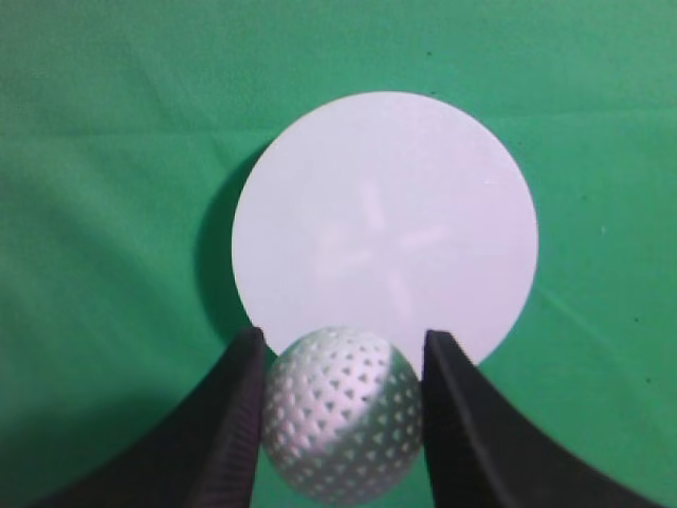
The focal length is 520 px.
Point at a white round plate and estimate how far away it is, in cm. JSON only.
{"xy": [386, 216], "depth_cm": 20.7}
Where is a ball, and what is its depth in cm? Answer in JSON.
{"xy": [342, 399], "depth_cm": 10.6}
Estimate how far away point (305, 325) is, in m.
0.21
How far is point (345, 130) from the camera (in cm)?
20.3
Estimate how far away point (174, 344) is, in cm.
22.9
